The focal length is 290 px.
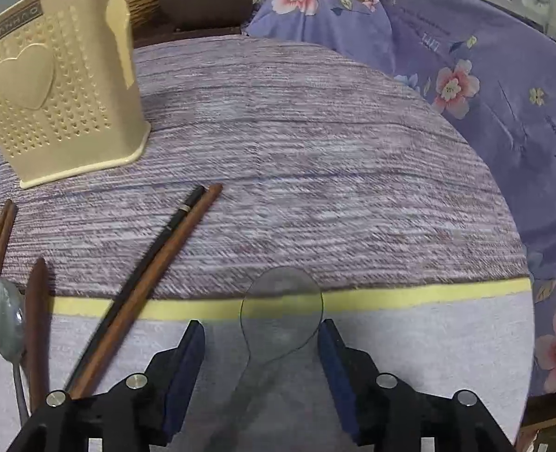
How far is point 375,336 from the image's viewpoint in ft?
0.39

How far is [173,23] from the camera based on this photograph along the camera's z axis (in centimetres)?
54.7

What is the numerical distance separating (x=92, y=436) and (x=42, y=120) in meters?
0.20

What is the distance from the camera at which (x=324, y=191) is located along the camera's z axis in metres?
0.18

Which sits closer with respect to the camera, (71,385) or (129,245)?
(71,385)

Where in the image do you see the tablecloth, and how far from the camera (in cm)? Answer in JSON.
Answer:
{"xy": [306, 177], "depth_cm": 18.7}

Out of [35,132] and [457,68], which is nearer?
[35,132]

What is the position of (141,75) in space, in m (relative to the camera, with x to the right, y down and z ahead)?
(-0.185, -0.216, 0.327)

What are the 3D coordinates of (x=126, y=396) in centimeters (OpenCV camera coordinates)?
(-4.1, 4.6, 6.0)

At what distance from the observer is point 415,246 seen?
153 mm

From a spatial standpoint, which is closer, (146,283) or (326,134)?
(146,283)

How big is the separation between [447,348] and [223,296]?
11.6cm

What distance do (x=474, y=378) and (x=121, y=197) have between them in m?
0.24

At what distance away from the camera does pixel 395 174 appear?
0.19 m

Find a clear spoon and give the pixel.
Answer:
[281, 314]

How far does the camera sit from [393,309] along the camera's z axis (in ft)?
0.42

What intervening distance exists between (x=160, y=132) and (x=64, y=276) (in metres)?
0.15

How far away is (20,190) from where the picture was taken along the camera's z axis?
17.9 cm

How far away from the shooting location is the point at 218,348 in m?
0.12
